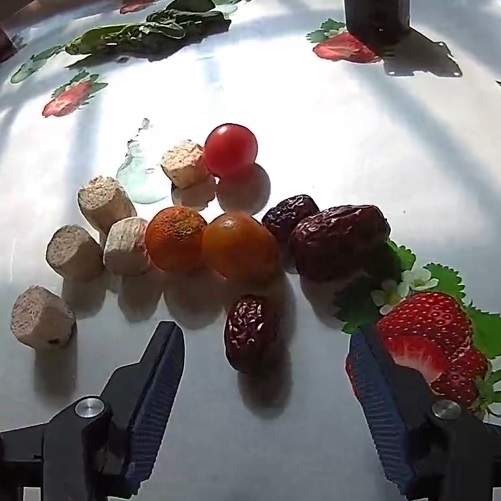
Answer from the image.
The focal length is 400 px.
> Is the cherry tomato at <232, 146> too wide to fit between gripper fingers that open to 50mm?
no
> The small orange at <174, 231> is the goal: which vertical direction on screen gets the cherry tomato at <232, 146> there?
down
